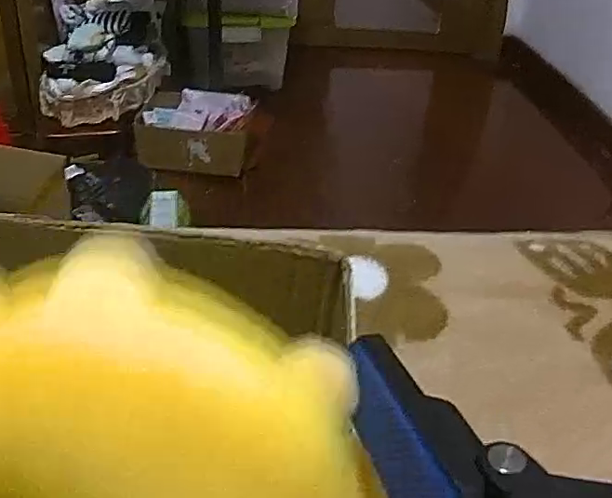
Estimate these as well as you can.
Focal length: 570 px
[INFO] Euclidean distance pixel (114,324) to pixel (185,123) (inches): 44.2
[INFO] Euclidean distance pixel (140,372) to pixel (282,116) (inches): 57.7
[INFO] Euclidean distance pixel (225,462) to pixel (239,49) (inches): 56.9
[INFO] distance from camera to pixel (282,116) (inches): 59.2
[INFO] pixel (225,462) distance from lens (inches): 3.5
[INFO] farther of pixel (239,49) and pixel (140,372): pixel (239,49)
[INFO] depth to pixel (185,123) (inches): 45.5
[INFO] pixel (396,398) distance from viewpoint (inches): 3.8
